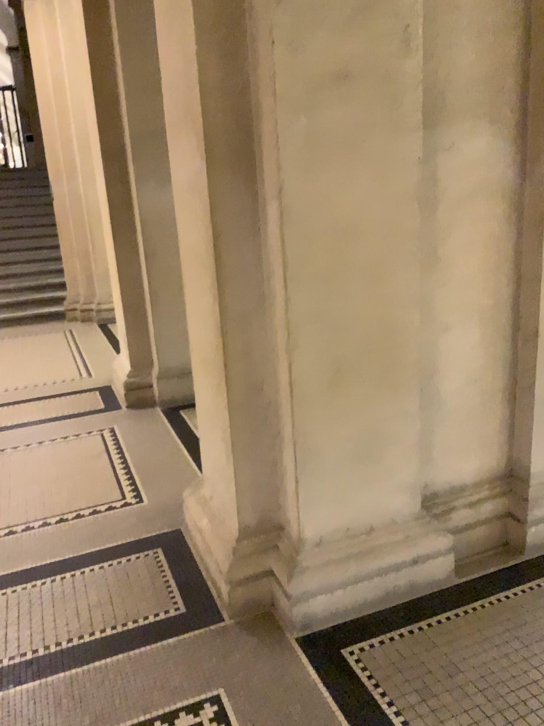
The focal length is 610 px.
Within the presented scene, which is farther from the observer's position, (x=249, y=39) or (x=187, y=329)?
(x=187, y=329)

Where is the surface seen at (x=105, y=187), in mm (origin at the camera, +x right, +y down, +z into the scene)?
(-1216, -1229, 4457)

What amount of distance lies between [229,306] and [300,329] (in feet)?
0.89

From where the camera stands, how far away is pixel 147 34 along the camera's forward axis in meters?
4.02

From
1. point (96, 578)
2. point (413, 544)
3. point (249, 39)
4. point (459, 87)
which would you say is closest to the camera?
point (249, 39)

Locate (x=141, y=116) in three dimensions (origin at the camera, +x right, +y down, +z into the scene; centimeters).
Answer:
(-89, -164, 418)

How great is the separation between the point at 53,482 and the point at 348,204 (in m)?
2.43

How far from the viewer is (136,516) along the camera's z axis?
10.0 feet

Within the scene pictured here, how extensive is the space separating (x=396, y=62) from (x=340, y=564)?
1.74 metres

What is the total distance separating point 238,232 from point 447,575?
158 centimetres

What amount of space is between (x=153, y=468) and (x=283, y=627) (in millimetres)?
1578

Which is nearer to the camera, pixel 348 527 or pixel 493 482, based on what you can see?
pixel 348 527

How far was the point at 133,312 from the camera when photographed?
461 centimetres

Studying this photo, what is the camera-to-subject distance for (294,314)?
6.74 feet

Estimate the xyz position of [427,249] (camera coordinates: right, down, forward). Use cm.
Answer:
(57, -38, 219)

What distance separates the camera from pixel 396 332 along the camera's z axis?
2178 millimetres

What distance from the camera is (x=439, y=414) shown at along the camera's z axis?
2.45m

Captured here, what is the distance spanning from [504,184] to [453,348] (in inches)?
25.8

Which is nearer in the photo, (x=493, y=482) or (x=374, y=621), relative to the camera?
(x=374, y=621)

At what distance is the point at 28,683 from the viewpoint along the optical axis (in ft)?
6.68

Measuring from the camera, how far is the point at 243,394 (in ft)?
7.23

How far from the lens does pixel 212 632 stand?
2.21 metres

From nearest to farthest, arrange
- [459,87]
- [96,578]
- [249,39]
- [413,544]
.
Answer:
[249,39]
[459,87]
[413,544]
[96,578]
